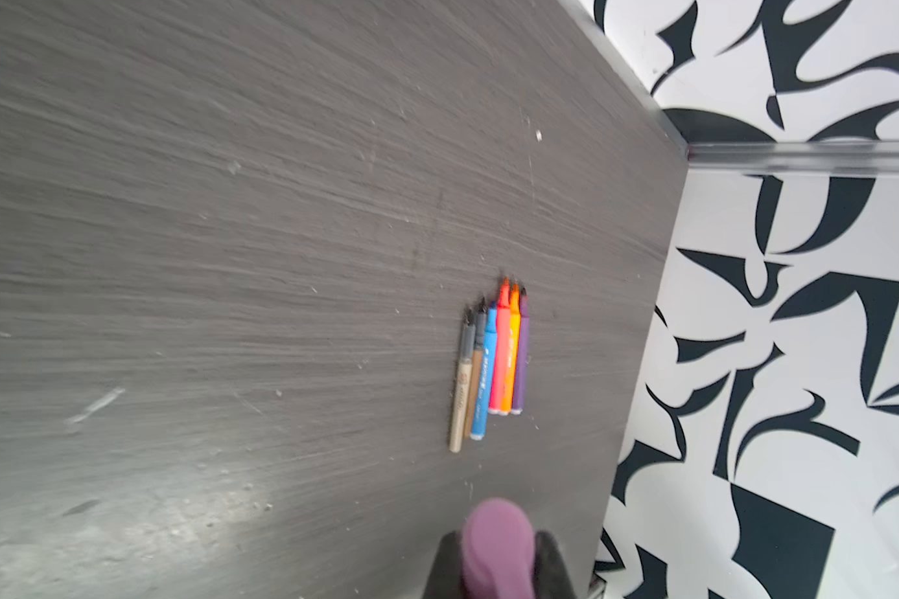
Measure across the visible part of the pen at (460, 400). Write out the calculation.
True size ≈ 12.3 cm
Edge pixels: (455, 452), (470, 309)
Size in pixels = √((470 − 455)² + (452 − 309)²) = 144 px
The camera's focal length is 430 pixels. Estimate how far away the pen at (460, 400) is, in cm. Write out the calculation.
Distance = focal length × true size ÷ size in pixels = 430 × 12.3 ÷ 144 = 36.7 cm
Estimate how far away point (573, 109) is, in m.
0.435
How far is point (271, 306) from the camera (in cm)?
25.5
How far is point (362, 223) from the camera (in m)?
0.287
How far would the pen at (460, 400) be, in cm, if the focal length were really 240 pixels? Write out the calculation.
Distance = focal length × true size ÷ size in pixels = 240 × 12.3 ÷ 144 = 20.5 cm
